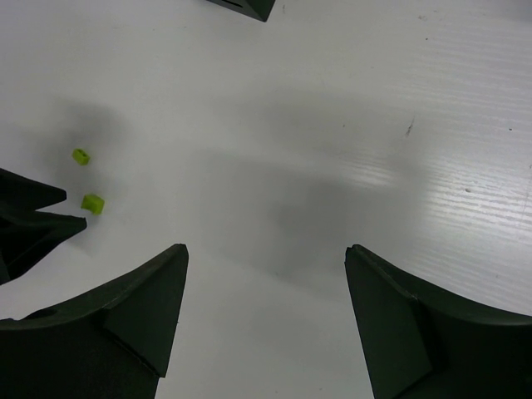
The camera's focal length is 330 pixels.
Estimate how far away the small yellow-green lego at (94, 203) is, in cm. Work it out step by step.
Physical span ≈ 2.1 cm
Opposite edges: (83, 198), (102, 208)
Span in the image = √((102 − 83)² + (208 − 198)²) = 21 px
Distance from the camera = focal length × physical span ÷ span in the image = 330 × 2.1 ÷ 21 = 33.0 cm
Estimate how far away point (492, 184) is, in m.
0.215
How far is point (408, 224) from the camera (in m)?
0.236
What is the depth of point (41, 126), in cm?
36.2
